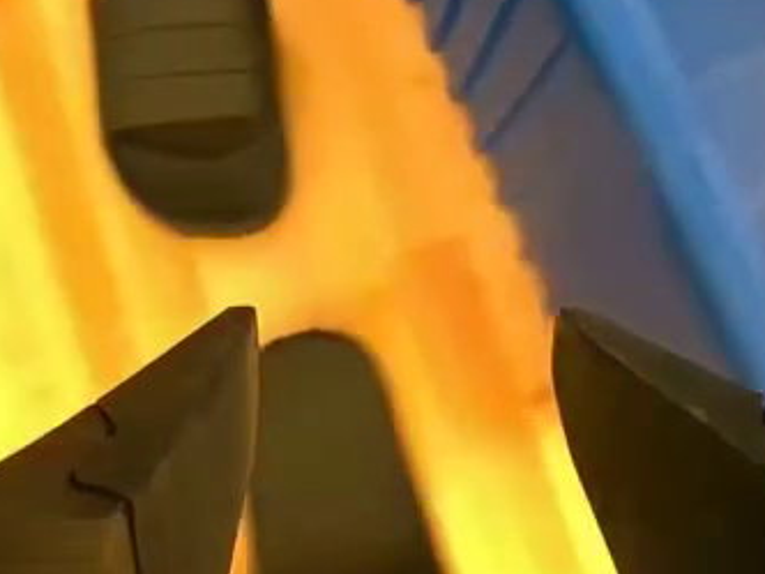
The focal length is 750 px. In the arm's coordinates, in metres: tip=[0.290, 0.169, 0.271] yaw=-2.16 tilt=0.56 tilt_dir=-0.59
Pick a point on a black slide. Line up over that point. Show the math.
Black slide: at (180, 5)
Where the gripper would land: (376, 358)
Gap right in the image ≈ -0.093 m
Gap up in the image ≈ 0.161 m
Image right, in the arm's axes = (cos(yaw), sin(yaw)) = (cos(-2.16), sin(-2.16)) = (-0.556, -0.831)
Image up, in the arm's axes = (-sin(yaw), cos(yaw)) = (0.831, -0.556)
Move = gap right × image right + gap up × image up = -0.093 × (-0.556, -0.831) + 0.161 × (0.831, -0.556) = (0.185, -0.012) m
Goal = tip + move = (0.290, 0.169) + (0.185, -0.012) = (0.475, 0.157) m
Distance to move = √(0.185² + (-0.012)²) = 0.185 m
Lined up to begin with (within 0.02 m)? 0.185 ≥ 0.02, so no
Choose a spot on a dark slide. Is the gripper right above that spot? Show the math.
Dark slide: at (344, 552)
Where the gripper would land: (376, 358)
Gap right in the image ≈ -0.016 m
Gap up in the image ≈ -0.085 m
Image right, in the arm's axes = (cos(yaw), sin(yaw)) = (cos(-2.16), sin(-2.16)) = (-0.556, -0.831)
Image up, in the arm's axes = (-sin(yaw), cos(yaw)) = (0.831, -0.556)
Move = gap right × image right + gap up × image up = -0.016 × (-0.556, -0.831) + (-0.085) × (0.831, -0.556) = (-0.062, 0.061) m
Goal = tip + move = (0.290, 0.169) + (-0.062, 0.061) = (0.228, 0.230) m
Distance to move = √((-0.062)² + 0.061²) = 0.087 m
Lined up (within 0.02 m)? 0.087 ≥ 0.02, so no
